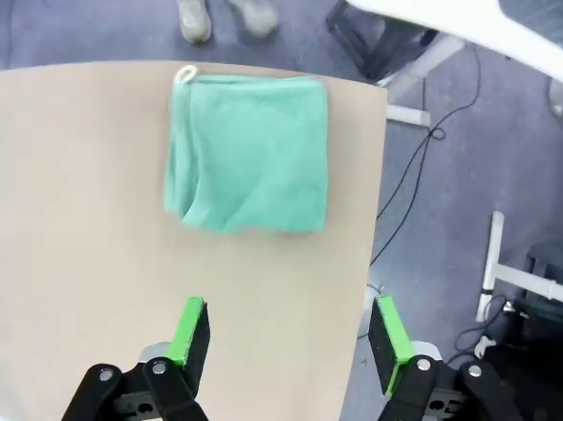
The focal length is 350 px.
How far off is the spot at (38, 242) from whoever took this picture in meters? 0.386 meters
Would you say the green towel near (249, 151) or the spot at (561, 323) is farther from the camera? the spot at (561, 323)
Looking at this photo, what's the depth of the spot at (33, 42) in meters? 1.209 meters
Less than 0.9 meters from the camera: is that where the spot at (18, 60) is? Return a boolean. false
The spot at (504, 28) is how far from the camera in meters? 0.425 meters
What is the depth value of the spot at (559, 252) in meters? 1.195 meters
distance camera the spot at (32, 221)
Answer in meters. 0.384 meters
